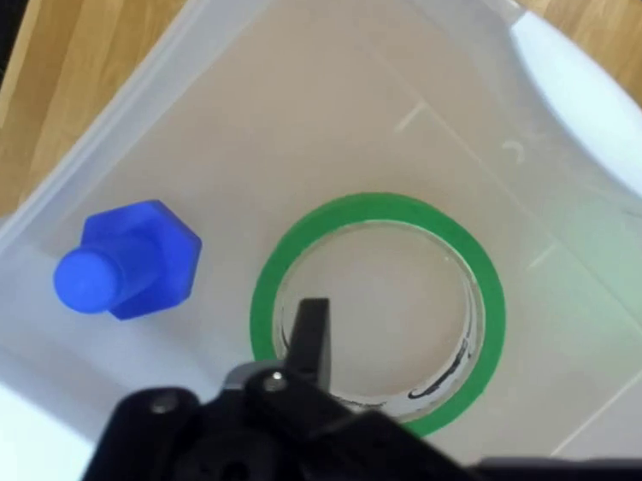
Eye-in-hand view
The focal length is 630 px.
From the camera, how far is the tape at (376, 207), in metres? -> 0.24 metres
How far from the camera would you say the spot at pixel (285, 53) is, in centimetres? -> 26 centimetres
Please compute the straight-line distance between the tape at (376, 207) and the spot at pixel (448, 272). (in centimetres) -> 5 centimetres
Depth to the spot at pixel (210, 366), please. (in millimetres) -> 285 millimetres
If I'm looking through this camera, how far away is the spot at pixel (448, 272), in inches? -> 10 inches
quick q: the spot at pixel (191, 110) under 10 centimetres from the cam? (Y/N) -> N
